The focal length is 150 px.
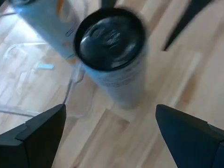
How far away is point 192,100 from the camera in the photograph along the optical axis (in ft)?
0.762

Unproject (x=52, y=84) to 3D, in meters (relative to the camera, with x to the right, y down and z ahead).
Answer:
(-0.116, 0.000, 0.285)

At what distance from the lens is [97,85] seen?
267mm

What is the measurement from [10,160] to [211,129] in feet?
0.275

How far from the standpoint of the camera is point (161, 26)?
0.279m

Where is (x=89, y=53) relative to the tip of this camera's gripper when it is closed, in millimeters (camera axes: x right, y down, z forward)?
(-18, -42, 1)

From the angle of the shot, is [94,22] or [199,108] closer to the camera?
[94,22]

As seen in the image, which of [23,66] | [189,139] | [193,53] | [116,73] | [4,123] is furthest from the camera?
[23,66]

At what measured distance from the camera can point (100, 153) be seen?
0.231m

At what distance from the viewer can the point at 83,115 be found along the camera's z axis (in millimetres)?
255

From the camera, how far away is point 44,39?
0.184m

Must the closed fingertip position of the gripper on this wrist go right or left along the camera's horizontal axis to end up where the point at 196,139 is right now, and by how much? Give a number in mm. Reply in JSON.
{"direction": "right", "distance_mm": 38}

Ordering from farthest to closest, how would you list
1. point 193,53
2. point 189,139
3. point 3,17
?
1. point 3,17
2. point 193,53
3. point 189,139

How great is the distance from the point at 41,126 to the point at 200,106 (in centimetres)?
22.6

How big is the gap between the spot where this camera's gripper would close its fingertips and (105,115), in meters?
0.142

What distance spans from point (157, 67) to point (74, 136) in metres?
0.180

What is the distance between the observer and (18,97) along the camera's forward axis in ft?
0.956

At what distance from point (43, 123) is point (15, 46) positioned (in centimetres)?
34.3

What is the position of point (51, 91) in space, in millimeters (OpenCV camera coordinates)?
(-117, 14, 282)

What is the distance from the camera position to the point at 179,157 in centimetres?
8.5

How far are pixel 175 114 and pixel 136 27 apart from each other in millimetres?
64

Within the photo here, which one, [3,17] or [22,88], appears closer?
[22,88]

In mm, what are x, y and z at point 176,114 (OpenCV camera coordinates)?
(37, 18, 90)

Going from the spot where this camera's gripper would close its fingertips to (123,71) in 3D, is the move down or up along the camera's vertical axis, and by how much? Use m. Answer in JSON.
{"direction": "up", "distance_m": 0.029}

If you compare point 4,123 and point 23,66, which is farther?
point 23,66

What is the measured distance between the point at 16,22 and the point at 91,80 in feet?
0.877

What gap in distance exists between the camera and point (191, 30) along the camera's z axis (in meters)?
0.266
